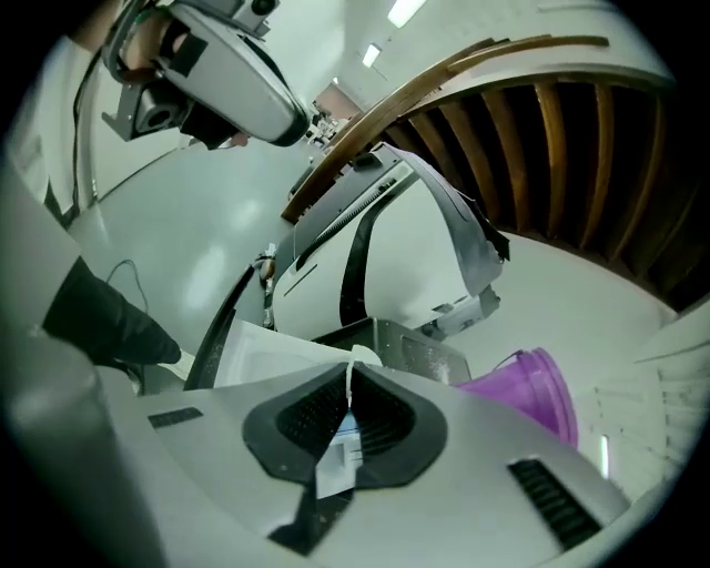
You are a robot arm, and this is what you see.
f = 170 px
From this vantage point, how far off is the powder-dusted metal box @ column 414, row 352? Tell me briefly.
Looks like 9.7 inches.
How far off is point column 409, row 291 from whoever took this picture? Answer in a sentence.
I'd say 16.7 inches.
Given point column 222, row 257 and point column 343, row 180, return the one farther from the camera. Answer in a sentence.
Point column 222, row 257 lies farther out.
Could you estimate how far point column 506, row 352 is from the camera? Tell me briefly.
Looks like 40.2 inches.
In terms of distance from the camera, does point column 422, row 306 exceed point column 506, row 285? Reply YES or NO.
NO
